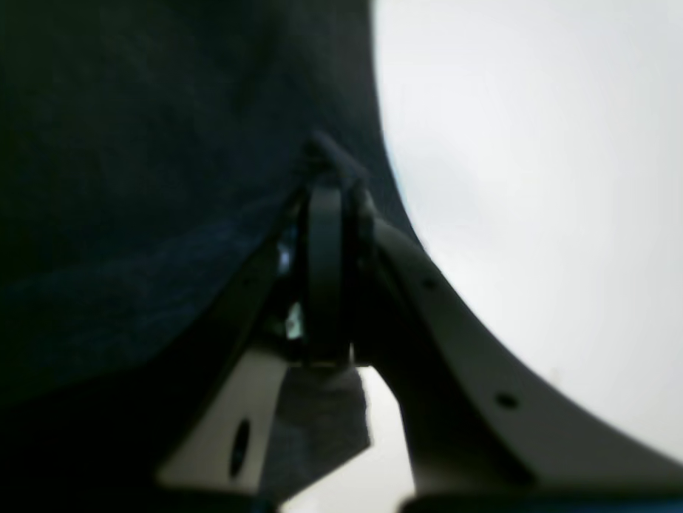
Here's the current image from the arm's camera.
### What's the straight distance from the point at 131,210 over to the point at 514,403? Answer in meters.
0.149 m

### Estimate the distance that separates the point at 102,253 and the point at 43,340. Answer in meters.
0.043 m

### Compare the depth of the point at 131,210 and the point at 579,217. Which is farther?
the point at 579,217

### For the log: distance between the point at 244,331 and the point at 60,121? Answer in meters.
0.133 m

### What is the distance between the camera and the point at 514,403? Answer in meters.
0.056 m

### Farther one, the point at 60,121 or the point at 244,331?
the point at 60,121

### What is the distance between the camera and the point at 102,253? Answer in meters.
0.156 m

